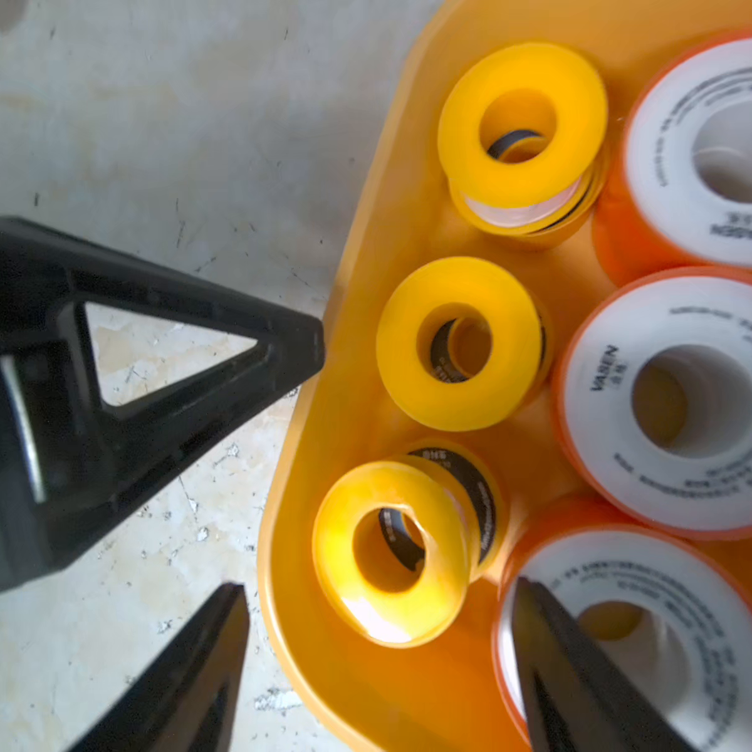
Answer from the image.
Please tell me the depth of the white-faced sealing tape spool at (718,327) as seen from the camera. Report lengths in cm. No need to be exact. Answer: 12
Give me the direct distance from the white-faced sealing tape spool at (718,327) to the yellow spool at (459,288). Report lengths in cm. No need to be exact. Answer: 7
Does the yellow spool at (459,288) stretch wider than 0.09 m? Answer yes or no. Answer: no
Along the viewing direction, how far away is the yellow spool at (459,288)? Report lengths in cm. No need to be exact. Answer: 14
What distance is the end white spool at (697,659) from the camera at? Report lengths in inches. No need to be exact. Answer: 4
